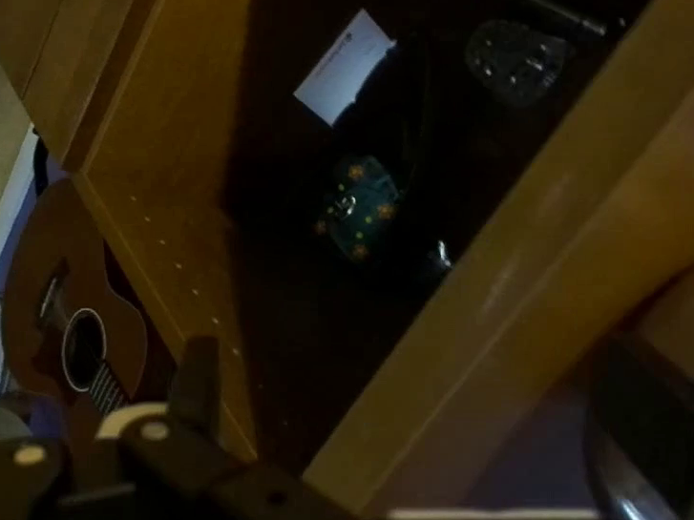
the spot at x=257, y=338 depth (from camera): 19.0 inches
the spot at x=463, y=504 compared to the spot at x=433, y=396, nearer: The spot at x=433, y=396
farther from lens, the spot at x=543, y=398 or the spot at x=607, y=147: The spot at x=543, y=398
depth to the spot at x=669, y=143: 9.5 inches
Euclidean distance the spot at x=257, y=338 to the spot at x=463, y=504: 8.0 inches
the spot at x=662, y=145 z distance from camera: 9.4 inches
